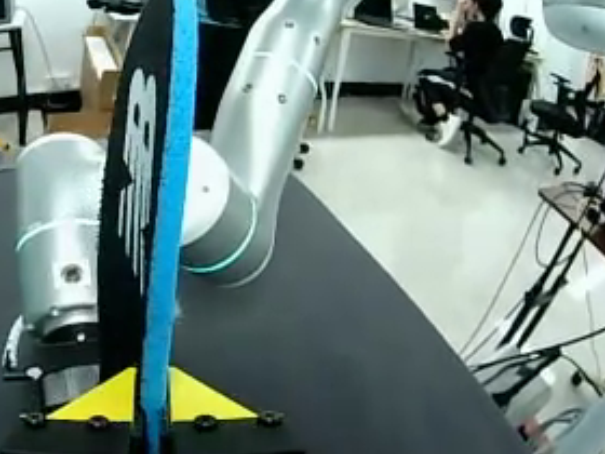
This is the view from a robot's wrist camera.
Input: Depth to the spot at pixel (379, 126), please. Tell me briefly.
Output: The spot at pixel (379, 126) sits about 3.43 meters away.
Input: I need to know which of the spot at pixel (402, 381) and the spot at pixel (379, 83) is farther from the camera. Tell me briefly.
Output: The spot at pixel (379, 83) is the more distant one.
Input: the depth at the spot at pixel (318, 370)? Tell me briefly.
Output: Roughly 0.48 meters from the viewpoint.
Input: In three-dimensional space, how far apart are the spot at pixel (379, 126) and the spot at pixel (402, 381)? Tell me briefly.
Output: Estimated: 3.12 meters.
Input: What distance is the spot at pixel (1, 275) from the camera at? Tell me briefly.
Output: Its depth is about 0.48 meters.
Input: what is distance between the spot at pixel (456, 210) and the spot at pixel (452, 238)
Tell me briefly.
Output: Around 0.32 meters, point to point.
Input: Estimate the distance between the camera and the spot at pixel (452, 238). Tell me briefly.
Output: That's 2.31 meters.
